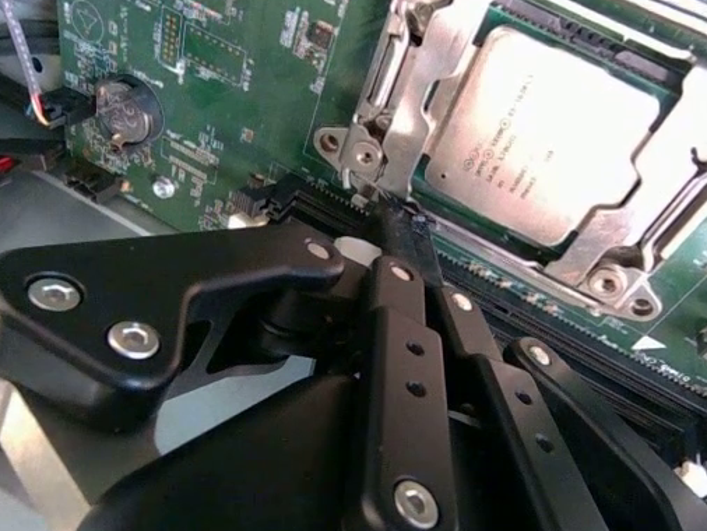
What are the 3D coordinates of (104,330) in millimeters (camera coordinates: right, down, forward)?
(-32, 8, 71)

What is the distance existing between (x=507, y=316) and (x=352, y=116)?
0.071 meters

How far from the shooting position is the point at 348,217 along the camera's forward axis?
16.3 centimetres

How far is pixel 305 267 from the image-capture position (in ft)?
0.344

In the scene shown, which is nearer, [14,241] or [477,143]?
[477,143]

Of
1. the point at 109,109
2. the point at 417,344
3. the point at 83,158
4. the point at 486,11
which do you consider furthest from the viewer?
the point at 83,158

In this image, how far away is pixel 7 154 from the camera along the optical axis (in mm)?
188

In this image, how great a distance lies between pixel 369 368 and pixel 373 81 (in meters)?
0.078

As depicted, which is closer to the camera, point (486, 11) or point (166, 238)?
point (166, 238)

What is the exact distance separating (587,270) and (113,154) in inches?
6.25

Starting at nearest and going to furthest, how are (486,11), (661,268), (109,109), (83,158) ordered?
(486,11) → (661,268) → (109,109) → (83,158)

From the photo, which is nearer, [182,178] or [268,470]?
[268,470]

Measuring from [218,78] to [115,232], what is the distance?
0.240 feet

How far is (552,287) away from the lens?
0.492 feet

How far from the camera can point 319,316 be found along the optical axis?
11.0 cm

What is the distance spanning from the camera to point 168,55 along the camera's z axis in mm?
161

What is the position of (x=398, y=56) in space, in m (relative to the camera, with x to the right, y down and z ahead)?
(0.011, -0.048, 0.128)

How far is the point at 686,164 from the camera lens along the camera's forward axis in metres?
0.115

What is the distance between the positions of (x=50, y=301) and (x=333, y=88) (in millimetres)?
96

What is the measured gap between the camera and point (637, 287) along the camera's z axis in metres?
0.137

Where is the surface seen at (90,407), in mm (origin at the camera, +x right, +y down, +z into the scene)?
(-32, 17, 67)

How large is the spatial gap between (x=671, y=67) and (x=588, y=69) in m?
0.016

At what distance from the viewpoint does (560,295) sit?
151mm
